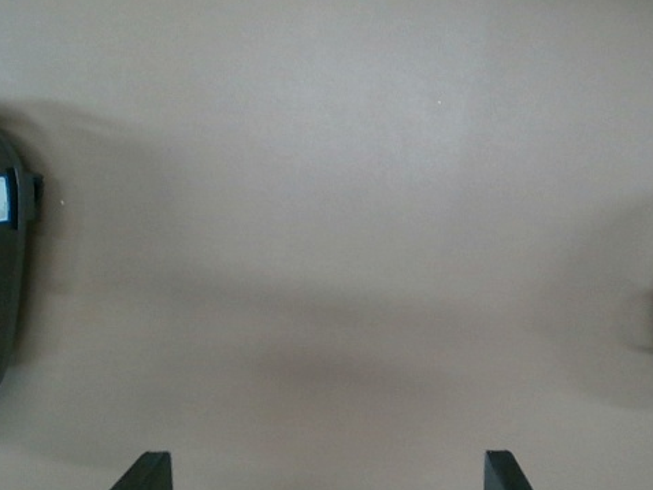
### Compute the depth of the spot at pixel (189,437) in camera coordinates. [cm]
64.8 cm

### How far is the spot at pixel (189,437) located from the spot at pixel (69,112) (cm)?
40.1 cm

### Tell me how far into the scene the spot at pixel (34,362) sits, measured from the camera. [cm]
65.3 cm

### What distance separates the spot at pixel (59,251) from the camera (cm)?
63.4 cm

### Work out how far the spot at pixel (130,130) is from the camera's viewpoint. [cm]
61.2 cm

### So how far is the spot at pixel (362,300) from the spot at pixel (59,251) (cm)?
35.6 cm

